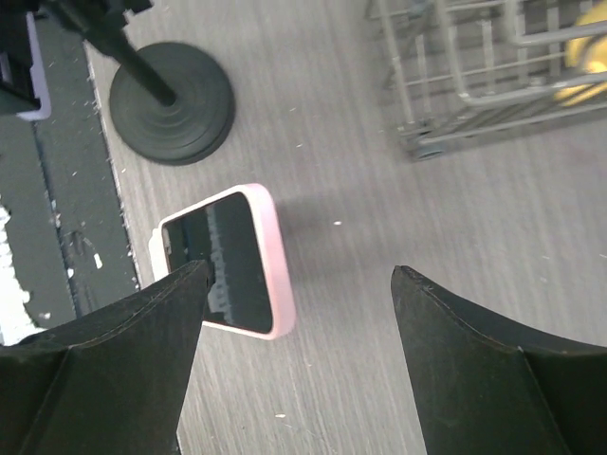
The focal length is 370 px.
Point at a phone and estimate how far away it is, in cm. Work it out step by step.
Position in the image: (230, 229)
Endpoints: (206, 199), (232, 331)
Apparent size = sqrt((232 - 206)^2 + (331 - 199)^2) = 135 px
Physical size: about 7.3 cm
Distance = focal length * physical size / apparent size = 370 * 7.3 / 135 = 20.0 cm
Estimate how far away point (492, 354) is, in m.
0.07
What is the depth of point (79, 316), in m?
0.34
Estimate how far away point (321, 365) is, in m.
0.34
